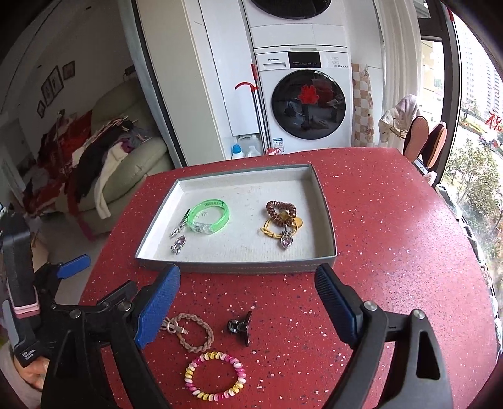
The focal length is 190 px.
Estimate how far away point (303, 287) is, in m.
0.225
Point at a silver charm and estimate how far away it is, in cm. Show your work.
Location: (178, 245)
Edges: (172, 253), (185, 236)
Size in the image = sqrt((185 - 172)**2 + (253 - 236)**2) = 21 px
True size ~ 3.5 cm
Distance from the camera = focal length * true size / size in the image = 190 * 3.5 / 21 = 31.7 cm
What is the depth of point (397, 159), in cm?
37.3
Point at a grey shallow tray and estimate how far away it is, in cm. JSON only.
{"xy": [239, 267], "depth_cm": 23.6}
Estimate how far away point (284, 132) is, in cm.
121.6
